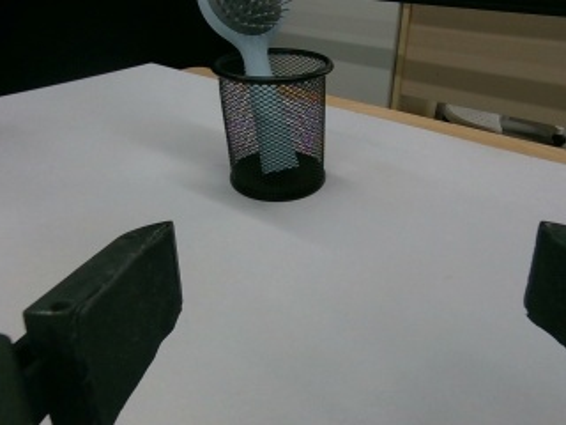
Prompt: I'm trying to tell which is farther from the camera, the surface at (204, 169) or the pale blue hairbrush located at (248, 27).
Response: The surface at (204, 169)

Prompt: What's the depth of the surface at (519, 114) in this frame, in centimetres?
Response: Around 126.9 cm

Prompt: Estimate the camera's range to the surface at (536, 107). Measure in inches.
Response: Around 48.1 in

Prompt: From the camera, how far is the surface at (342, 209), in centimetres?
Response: Around 29.8 cm

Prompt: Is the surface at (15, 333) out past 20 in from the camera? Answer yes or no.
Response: No

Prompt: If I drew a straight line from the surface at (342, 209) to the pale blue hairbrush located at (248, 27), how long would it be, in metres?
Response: Around 0.154 m

